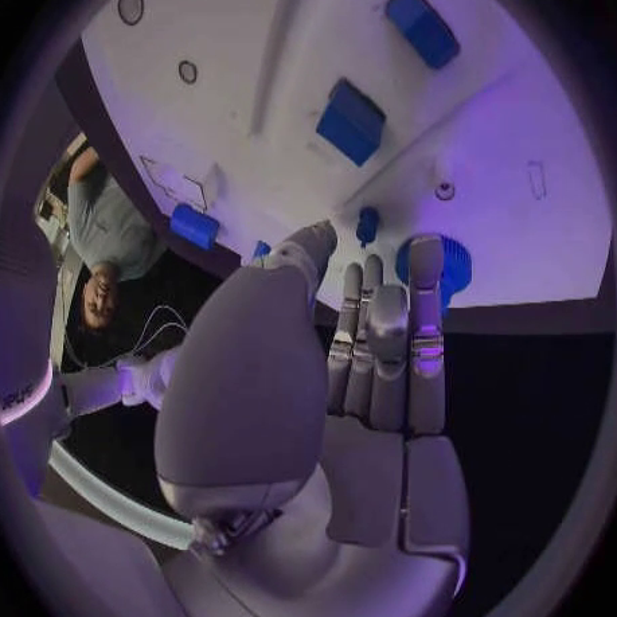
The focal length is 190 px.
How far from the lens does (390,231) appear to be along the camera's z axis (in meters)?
0.12

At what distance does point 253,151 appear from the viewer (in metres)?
0.10

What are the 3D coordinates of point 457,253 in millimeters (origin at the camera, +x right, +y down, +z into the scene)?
(97, -29, 92)

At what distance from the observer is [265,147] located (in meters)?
0.09

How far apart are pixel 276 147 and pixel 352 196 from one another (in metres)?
0.05

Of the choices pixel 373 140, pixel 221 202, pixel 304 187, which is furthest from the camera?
pixel 221 202

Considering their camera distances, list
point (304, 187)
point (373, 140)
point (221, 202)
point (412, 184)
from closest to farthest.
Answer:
point (373, 140)
point (412, 184)
point (304, 187)
point (221, 202)

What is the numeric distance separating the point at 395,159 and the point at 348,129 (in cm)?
3.7

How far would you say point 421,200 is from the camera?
0.08 m

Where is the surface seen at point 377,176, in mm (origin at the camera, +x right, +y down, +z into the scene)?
(37, -58, 85)

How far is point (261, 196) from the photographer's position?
13.7 cm

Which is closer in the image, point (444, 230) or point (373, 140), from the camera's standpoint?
point (373, 140)

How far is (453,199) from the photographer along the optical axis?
0.07 metres

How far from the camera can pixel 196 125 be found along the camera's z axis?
0.08 metres

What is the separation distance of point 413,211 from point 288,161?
80 mm

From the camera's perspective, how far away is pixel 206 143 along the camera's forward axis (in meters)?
0.10

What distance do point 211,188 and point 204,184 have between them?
0.054ft

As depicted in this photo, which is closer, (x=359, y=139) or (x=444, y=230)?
(x=359, y=139)

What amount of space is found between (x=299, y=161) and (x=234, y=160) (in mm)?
53

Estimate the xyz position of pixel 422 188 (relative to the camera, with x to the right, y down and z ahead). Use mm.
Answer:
(61, -51, 78)

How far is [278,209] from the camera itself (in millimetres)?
142

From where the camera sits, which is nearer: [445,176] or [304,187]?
[445,176]

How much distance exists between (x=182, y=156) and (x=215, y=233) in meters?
0.11
